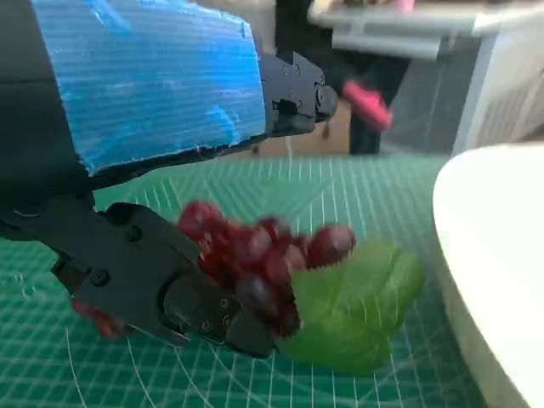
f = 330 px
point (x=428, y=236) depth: 0.238 m
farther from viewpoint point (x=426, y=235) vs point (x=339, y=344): Point (x=426, y=235)
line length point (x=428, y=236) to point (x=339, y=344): 0.139 m
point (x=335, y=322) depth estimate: 0.129 m
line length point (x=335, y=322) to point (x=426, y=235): 0.142 m
